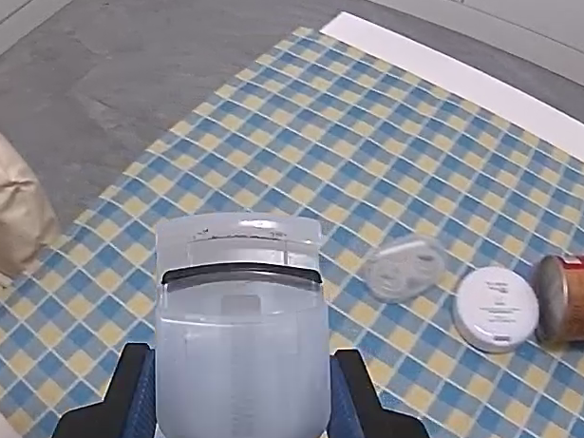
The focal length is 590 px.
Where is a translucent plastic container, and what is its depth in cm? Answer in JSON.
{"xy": [238, 352], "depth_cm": 11.4}
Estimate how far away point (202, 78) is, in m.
1.216
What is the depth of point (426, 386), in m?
0.330
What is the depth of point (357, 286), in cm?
37.5
